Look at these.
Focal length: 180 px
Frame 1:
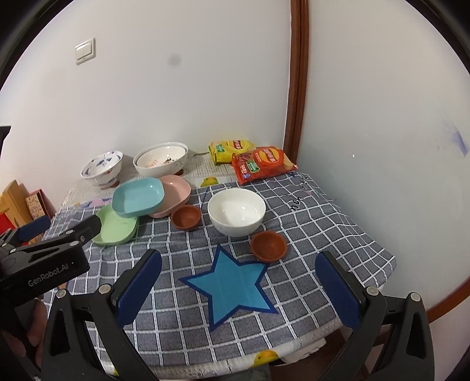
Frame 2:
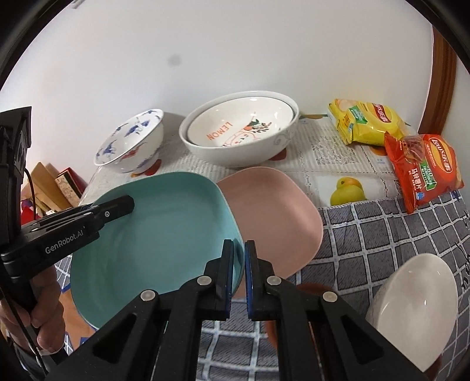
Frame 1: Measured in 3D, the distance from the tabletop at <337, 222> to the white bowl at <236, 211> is 25.6 cm.
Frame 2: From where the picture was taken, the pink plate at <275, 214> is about 20.9 cm away.
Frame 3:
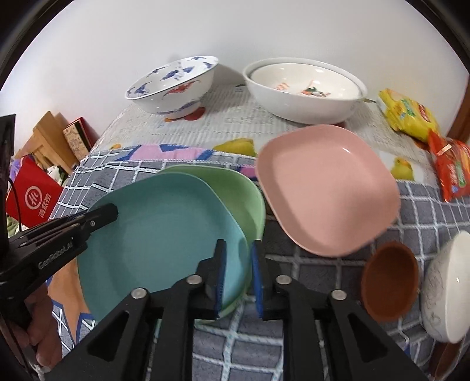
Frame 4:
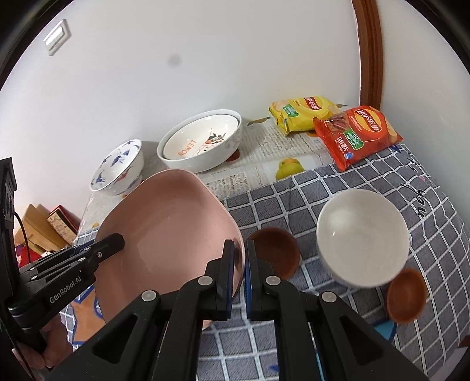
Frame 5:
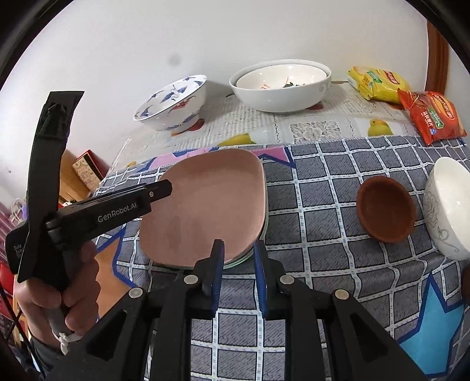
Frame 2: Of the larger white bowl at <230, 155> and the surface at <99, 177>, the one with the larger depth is the surface at <99, 177>.
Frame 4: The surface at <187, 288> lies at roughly 6.9 cm from the camera.
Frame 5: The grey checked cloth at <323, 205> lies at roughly 18.2 cm from the camera.
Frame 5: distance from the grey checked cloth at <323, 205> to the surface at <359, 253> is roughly 6.7 cm
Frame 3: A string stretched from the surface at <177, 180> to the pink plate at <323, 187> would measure 14.8 cm.
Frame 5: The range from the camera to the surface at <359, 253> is 14.0 cm.
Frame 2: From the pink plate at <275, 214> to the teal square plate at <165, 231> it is 12.4 cm.
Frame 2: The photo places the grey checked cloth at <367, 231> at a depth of 17.5 cm.
